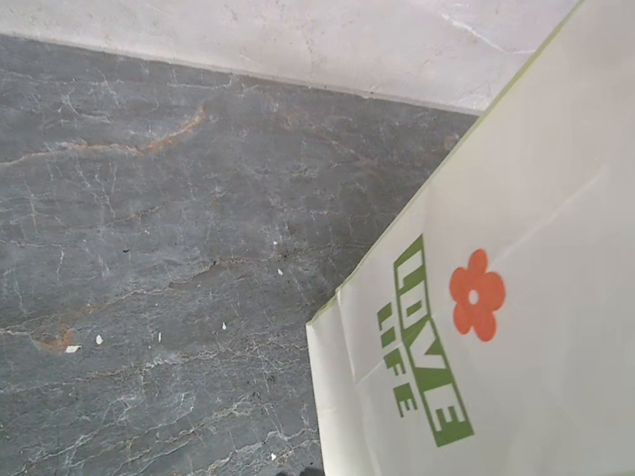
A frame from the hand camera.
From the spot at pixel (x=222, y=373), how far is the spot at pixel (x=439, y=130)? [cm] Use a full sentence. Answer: Going straight from the spot at pixel (x=222, y=373) to the spot at pixel (x=439, y=130) covers 34.9 cm.
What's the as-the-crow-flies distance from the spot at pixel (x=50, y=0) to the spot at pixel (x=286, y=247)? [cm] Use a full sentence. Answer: A straight line from the spot at pixel (x=50, y=0) to the spot at pixel (x=286, y=247) would be 29.6 cm long.
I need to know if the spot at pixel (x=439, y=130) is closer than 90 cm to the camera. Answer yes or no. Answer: Yes.
